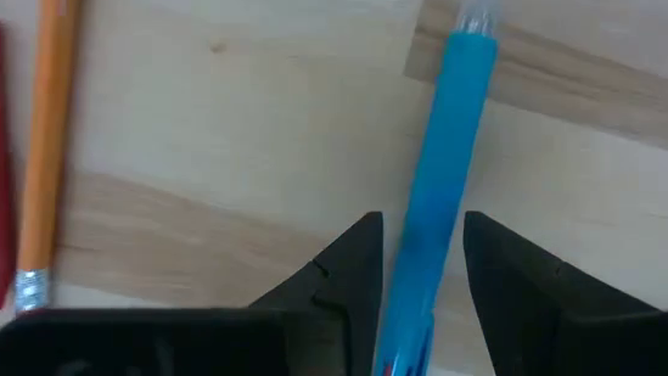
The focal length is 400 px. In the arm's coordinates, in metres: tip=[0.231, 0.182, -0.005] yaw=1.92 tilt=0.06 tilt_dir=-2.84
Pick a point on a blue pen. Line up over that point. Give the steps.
Blue pen: pixel (443, 157)
Where the gripper would land: (425, 226)
Error right in the image ≈ 0.004 m
Error up in the image ≈ 0.020 m
Image right, in the arm's axes = (cos(yaw), sin(yaw)) = (cos(1.92), sin(1.92)) = (-0.342, 0.940)
Image up, in the arm's axes = (-sin(yaw), cos(yaw)) = (-0.940, -0.342)
Move = error right × image right + error up × image up = 0.004 × (-0.342, 0.940) + 0.020 × (-0.940, -0.342) = (-0.020, -0.003) m
Goal = tip + move = (0.231, 0.182) + (-0.020, -0.003) = (0.211, 0.179) m
Length of the move = √((-0.020)² + (-0.003)²) = 0.02022 m
Lined up before moving (within 0.02 m)? 0.02022 ≥ 0.02, so no
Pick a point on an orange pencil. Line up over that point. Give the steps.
Orange pencil: pixel (51, 97)
Where the gripper would land: (425, 226)
Error right in the image ≈ -0.102 m
Error up in the image ≈ 0.034 m
Image right, in the arm's axes = (cos(yaw), sin(yaw)) = (cos(1.92), sin(1.92)) = (-0.342, 0.940)
Image up, in the arm's axes = (-sin(yaw), cos(yaw)) = (-0.940, -0.342)
Move = error right × image right + error up × image up = -0.102 × (-0.342, 0.940) + 0.034 × (-0.940, -0.342) = (0.003, -0.108) m
Goal = tip + move = (0.231, 0.182) + (0.003, -0.108) = (0.234, 0.074) m
Length of the move = √(0.003² + (-0.108)²) = 0.108 m
Lined up before moving (within 0.02 m)? 0.108 ≥ 0.02, so no
